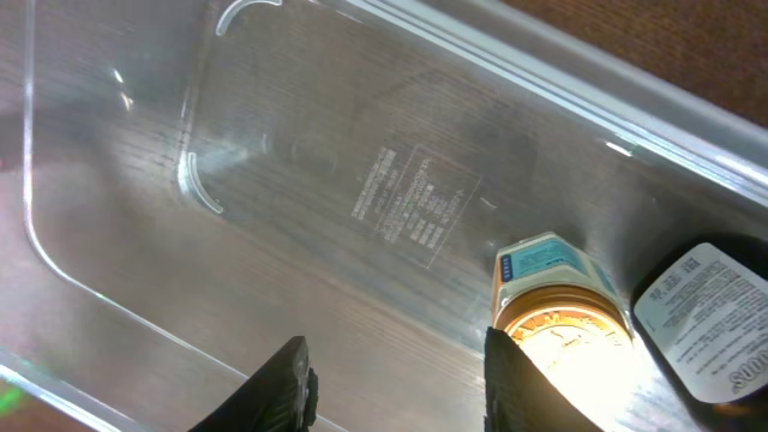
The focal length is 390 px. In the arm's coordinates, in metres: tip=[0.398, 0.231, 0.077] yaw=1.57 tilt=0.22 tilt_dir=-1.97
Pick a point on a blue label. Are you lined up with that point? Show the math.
Blue label: at (550, 253)
Going straight down, the gripper lands at: (419, 231)
Gap right in the picture ≈ 0.049 m
Gap up in the picture ≈ 0.007 m, after correcting for the viewing angle (in raw pixels, the point is below the landing spot)
Picture right, in the arm's axes = (cos(yaw), sin(yaw)) = (cos(1.57), sin(1.57)) = (0.001, 1.000)
Picture up, in the arm's axes = (-sin(yaw), cos(yaw)) = (-1.000, 0.001)
Move = gap right × picture right + gap up × picture up = 0.049 × (0.001, 1.000) + 0.007 × (-1.000, 0.001) = (-0.007, 0.049) m
Target = tip + move = (0.398, 0.231) + (-0.007, 0.049) = (0.391, 0.280) m
Length of the move = √((-0.007)² + 0.049²) = 0.049 m
Lined up (within 0.02 m)? 0.049 ≥ 0.02, so no
